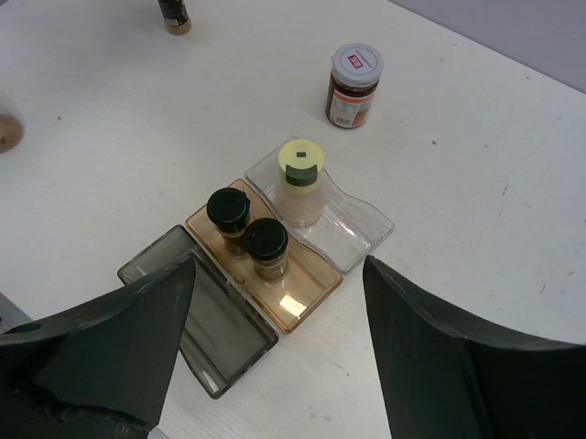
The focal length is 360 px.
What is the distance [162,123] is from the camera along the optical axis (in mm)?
502

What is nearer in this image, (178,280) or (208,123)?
(178,280)

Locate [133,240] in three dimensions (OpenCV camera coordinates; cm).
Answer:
(-19.6, 2.0, 43.7)

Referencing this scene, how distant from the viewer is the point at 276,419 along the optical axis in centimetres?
36.8

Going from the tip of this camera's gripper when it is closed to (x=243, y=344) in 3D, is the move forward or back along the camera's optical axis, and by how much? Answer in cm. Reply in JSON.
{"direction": "forward", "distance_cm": 24.4}

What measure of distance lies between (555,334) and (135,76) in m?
0.652

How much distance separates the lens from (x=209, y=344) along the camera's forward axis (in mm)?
393

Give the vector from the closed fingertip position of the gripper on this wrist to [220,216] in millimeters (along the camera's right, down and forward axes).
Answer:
(-62, -25, 185)

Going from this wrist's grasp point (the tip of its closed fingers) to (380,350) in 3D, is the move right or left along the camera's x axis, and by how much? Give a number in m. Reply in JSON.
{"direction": "right", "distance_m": 0.036}

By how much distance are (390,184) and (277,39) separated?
0.300 metres

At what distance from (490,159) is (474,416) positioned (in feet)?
1.658

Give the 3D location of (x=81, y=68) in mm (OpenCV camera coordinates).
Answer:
(-322, -238, 538)

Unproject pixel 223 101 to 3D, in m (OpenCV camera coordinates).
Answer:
(-0.101, -0.180, 0.519)

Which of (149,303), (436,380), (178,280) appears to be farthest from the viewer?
(178,280)

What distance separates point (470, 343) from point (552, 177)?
1.754 ft

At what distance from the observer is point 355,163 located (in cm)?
48.4

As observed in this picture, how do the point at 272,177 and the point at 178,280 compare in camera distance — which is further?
the point at 272,177

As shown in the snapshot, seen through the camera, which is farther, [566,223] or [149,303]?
[566,223]

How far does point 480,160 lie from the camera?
49.0cm

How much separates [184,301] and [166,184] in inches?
14.21

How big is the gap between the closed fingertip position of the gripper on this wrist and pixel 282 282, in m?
0.276

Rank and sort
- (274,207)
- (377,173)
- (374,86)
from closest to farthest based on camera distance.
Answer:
1. (274,207)
2. (374,86)
3. (377,173)

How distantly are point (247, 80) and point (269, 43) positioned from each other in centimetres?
8.3

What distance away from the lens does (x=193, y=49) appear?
0.554 m

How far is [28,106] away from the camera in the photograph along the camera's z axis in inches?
20.04

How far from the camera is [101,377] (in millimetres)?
78

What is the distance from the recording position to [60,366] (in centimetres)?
6.4
